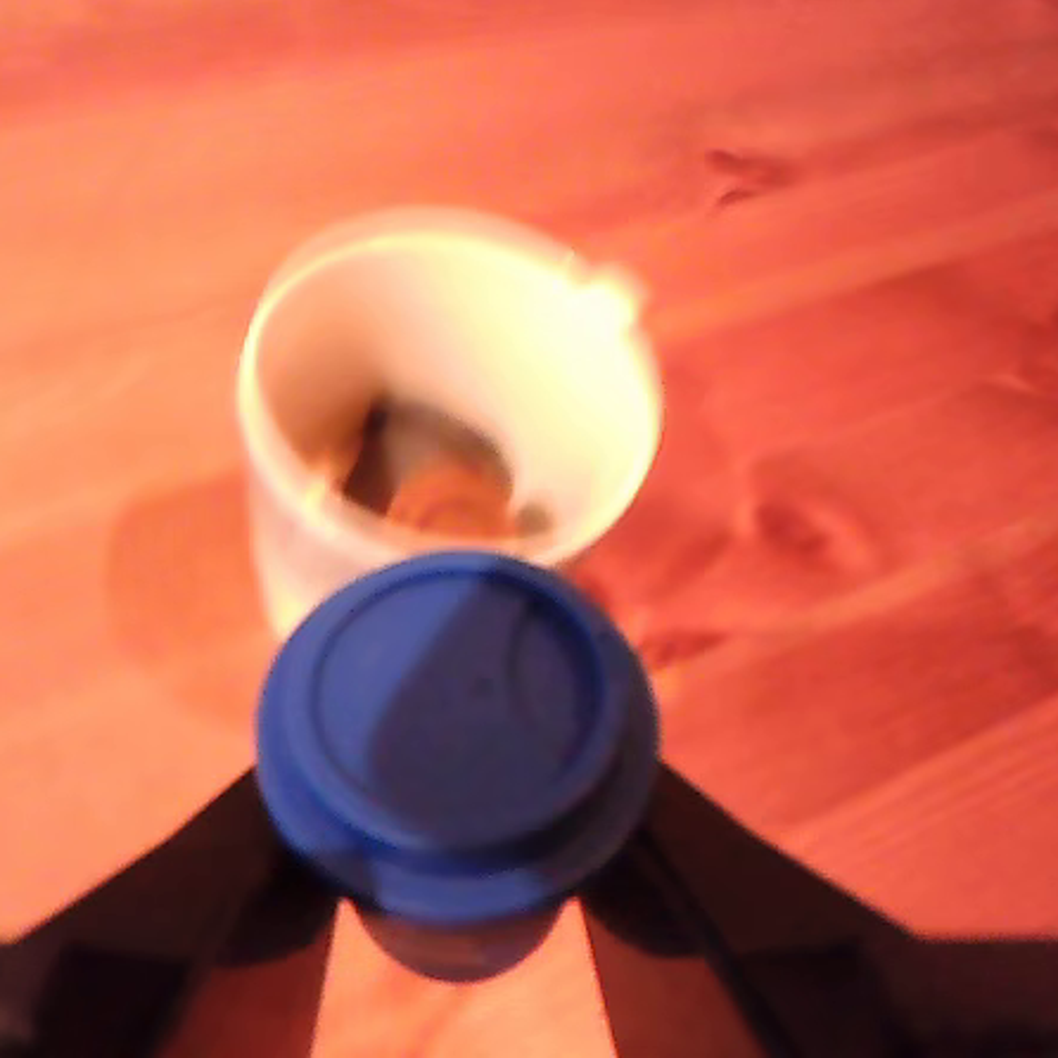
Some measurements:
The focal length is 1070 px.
Question: From this vantage point, how far off is the dark blue coffee capsule? A rough figure will do.
Answer: about 94 mm

Question: Width across the dark blue coffee capsule, please. A rough figure will do.
Answer: about 34 mm

